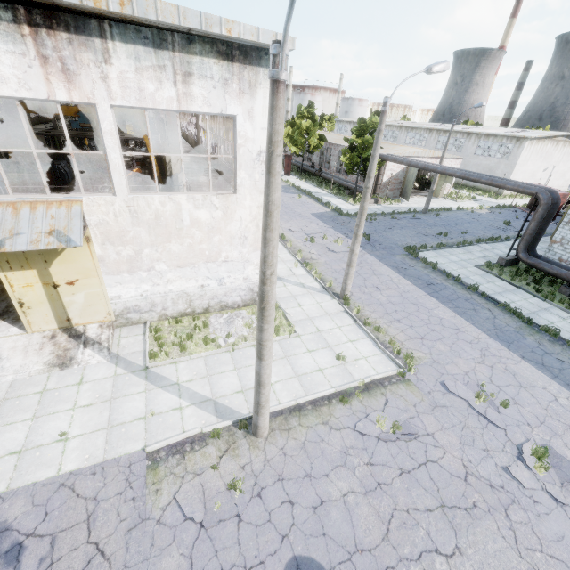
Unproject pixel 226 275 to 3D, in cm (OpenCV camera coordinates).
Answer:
(-258, -41, 1260)

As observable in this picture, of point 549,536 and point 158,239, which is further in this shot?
point 158,239

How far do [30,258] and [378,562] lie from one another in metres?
13.0

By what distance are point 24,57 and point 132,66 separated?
8.11 feet

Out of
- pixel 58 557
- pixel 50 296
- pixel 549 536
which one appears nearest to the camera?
pixel 58 557

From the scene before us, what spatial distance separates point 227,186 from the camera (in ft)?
52.3

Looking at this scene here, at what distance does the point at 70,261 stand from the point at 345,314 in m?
11.4

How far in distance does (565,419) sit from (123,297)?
1655cm

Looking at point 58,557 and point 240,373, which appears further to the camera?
point 240,373

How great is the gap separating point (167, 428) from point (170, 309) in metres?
5.35

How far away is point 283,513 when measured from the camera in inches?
268

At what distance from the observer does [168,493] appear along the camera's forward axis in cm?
697

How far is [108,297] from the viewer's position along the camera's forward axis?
11109 mm

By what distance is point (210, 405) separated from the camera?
912 cm

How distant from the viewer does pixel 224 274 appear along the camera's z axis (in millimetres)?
12547

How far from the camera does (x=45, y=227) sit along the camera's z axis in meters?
8.38

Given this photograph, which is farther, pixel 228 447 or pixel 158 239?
pixel 158 239

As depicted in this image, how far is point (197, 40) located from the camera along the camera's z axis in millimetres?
8320

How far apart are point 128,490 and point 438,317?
14097mm

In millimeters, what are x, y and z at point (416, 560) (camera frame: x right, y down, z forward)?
(2879, 6041, 6246)

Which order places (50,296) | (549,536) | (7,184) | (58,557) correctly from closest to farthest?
1. (58,557)
2. (549,536)
3. (7,184)
4. (50,296)

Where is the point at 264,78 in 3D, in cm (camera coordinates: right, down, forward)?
(-69, -682, 942)

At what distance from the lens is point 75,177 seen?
31531mm
